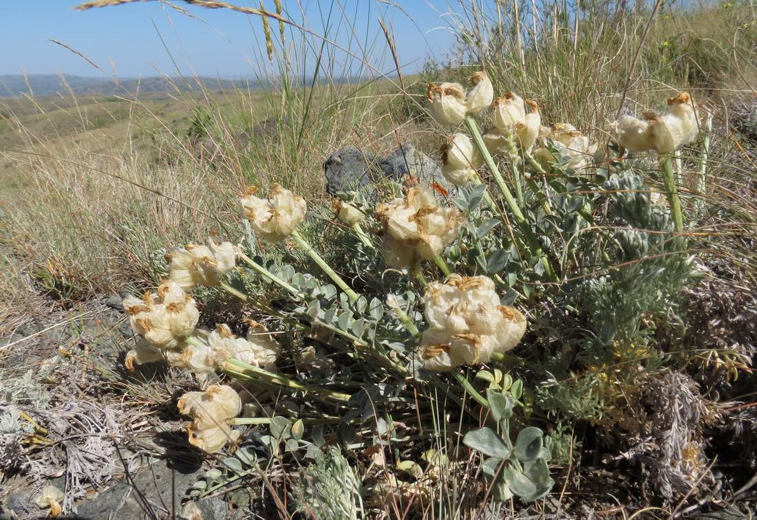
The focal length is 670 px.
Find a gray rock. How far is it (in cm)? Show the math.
Position in the image: (413, 167)
Endpoints: (382, 159), (454, 187)
Span in pixels = √((454 − 382)² + (187 − 159)²) = 77 px
True span ≈ 8.6 cm
Distance = focal length × true span ÷ span in pixels = 670 × 8.6 ÷ 77 = 74.8 cm
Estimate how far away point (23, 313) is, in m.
0.67
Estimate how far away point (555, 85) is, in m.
0.80
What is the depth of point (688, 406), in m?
0.35
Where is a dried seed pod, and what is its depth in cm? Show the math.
Position in the image: (274, 212)
Endpoints: (242, 210), (304, 215)
Span in pixels = √((304 − 242)² + (215 − 210)²) = 62 px
True span ≈ 3.7 cm
Distance = focal length × true span ÷ span in pixels = 670 × 3.7 ÷ 62 = 40.0 cm
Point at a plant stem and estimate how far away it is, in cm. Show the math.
Position in the image: (511, 202)
Endpoints: (466, 117), (553, 280)
Span in pixels = √((553 − 466)² + (280 − 117)²) = 185 px
True span ≈ 10.9 cm
Distance = focal length × true span ÷ span in pixels = 670 × 10.9 ÷ 185 = 39.5 cm
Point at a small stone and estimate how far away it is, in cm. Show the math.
Position in the image: (349, 170)
Endpoints: (325, 176), (375, 162)
Span in pixels = √((375 − 325)² + (176 − 162)²) = 52 px
True span ≈ 5.9 cm
Distance = focal length × true span ÷ span in pixels = 670 × 5.9 ÷ 52 = 76.0 cm
